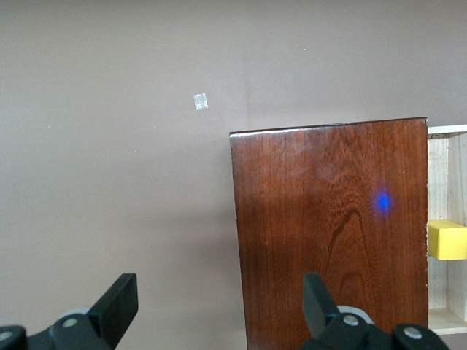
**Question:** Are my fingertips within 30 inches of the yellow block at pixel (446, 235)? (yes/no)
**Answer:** yes

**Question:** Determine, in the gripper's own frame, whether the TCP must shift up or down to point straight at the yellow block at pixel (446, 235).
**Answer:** down

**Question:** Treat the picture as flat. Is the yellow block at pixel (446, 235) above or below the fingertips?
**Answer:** above

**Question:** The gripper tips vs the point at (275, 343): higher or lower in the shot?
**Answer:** higher

